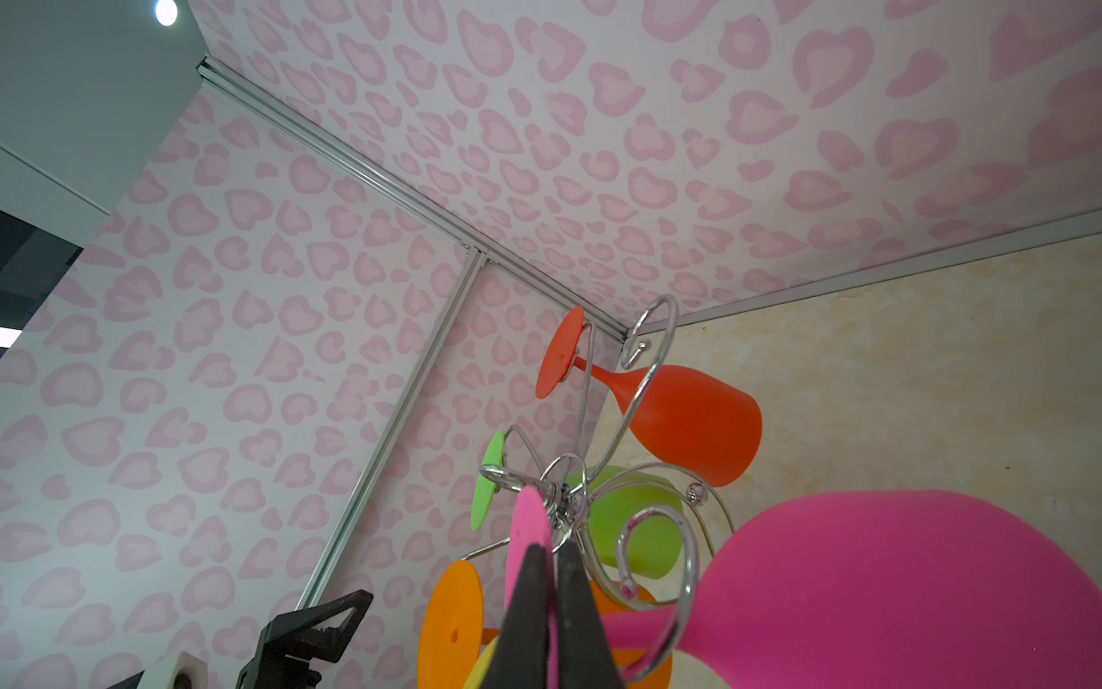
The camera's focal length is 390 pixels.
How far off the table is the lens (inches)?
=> The camera is at 17.0 inches.
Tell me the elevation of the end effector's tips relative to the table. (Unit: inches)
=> The drop is 15.0 inches.
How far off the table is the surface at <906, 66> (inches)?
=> It's 7.6 inches up.
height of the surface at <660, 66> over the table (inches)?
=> Its height is 13.3 inches.
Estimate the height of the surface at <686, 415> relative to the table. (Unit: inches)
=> It's 8.9 inches up.
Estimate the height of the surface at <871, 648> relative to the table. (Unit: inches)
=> Its height is 11.4 inches.
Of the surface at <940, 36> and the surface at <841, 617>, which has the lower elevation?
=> It's the surface at <940, 36>.
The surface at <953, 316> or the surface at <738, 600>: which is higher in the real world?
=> It's the surface at <738, 600>.
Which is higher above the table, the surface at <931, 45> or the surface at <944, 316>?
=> It's the surface at <931, 45>.
